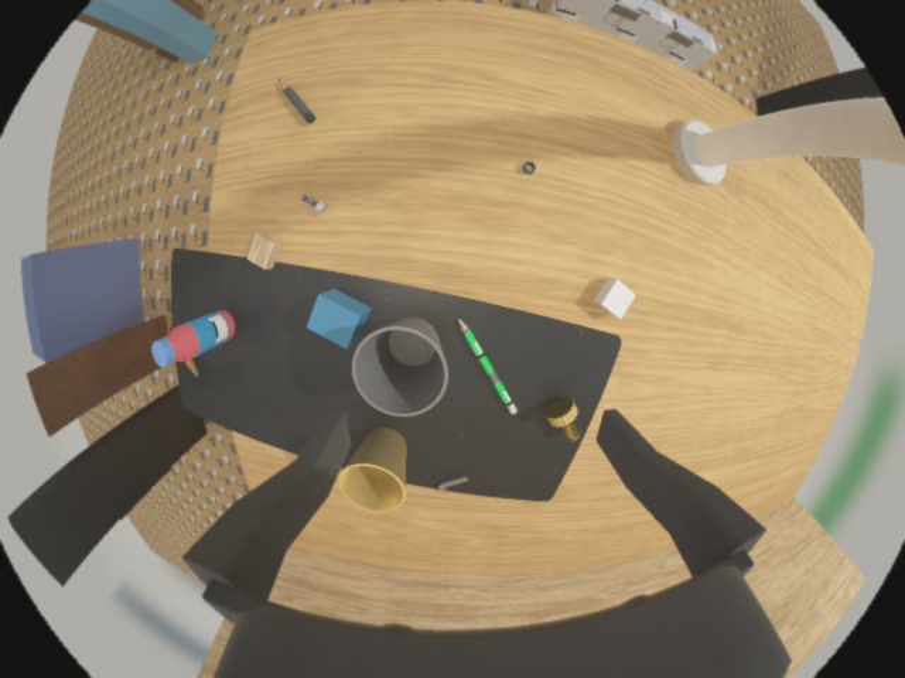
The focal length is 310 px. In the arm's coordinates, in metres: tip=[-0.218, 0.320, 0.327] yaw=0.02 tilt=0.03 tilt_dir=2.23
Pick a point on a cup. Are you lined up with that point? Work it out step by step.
Cup: at (400, 367)
Spot straight below the gripper: (463, 306)
Error right in the image: about -0.069 m
Error up in the image: about -0.067 m
Image right, in the arm's axes = (cos(yaw), sin(yaw)) = (cos(0.02), sin(0.02)) = (1.000, 0.020)
Image up, in the arm's axes = (-sin(yaw), cos(yaw)) = (-0.020, 1.000)
Move = error right * image right + error up * image up = -0.069 * (1.000, 0.020) + (-0.067) * (-0.020, 1.000) = (-0.068, -0.068) m
Target = tip + move = (-0.218, 0.320) + (-0.068, -0.068) = (-0.286, 0.252) m
Distance to move = sqrt((-0.068)^2 + (-0.068)^2) = 0.096 m
Lined up (within 0.02 m)? 0.096 >= 0.02, so no
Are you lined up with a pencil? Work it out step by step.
Pencil: at (488, 367)
Spot straight below the gripper: (463, 306)
Error right in the image: about 0.030 m
Error up in the image: about -0.069 m
Image right, in the arm's axes = (cos(yaw), sin(yaw)) = (cos(0.02), sin(0.02)) = (1.000, 0.020)
Image up, in the arm's axes = (-sin(yaw), cos(yaw)) = (-0.020, 1.000)
Move = error right * image right + error up * image up = 0.030 * (1.000, 0.020) + (-0.069) * (-0.020, 1.000) = (0.031, -0.068) m
Target = tip + move = (-0.218, 0.320) + (0.031, -0.068) = (-0.187, 0.252) m
Distance to move = sqrt(0.031^2 + (-0.068)^2) = 0.075 m
Lined up (within 0.02 m)? 0.075 >= 0.02, so no
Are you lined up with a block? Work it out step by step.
Block: at (338, 317)
Spot straight below the gripper: (463, 306)
Error right in the image: about -0.127 m
Error up in the image: about -0.001 m
Image right, in the arm's axes = (cos(yaw), sin(yaw)) = (cos(0.02), sin(0.02)) = (1.000, 0.020)
Image up, in the arm's axes = (-sin(yaw), cos(yaw)) = (-0.020, 1.000)
Move = error right * image right + error up * image up = -0.127 * (1.000, 0.020) + (-0.001) * (-0.020, 1.000) = (-0.127, -0.004) m
Target = tip + move = (-0.218, 0.320) + (-0.127, -0.004) = (-0.345, 0.316) m
Distance to move = sqrt((-0.127)^2 + (-0.004)^2) = 0.127 m
Lined up (within 0.02 m)? 0.127 >= 0.02, so no
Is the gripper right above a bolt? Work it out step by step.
Bolt: at (563, 415)
Spot straight below the gripper: (463, 306)
Error right in the image: about 0.117 m
Error up in the image: about -0.117 m
Image right, in the arm's axes = (cos(yaw), sin(yaw)) = (cos(0.02), sin(0.02)) = (1.000, 0.020)
Image up, in the arm's axes = (-sin(yaw), cos(yaw)) = (-0.020, 1.000)
Move = error right * image right + error up * image up = 0.117 * (1.000, 0.020) + (-0.117) * (-0.020, 1.000) = (0.119, -0.115) m
Target = tip + move = (-0.218, 0.320) + (0.119, -0.115) = (-0.099, 0.205) m
Distance to move = sqrt(0.119^2 + (-0.115)^2) = 0.165 m
Lined up (within 0.02 m)? 0.165 >= 0.02, so no
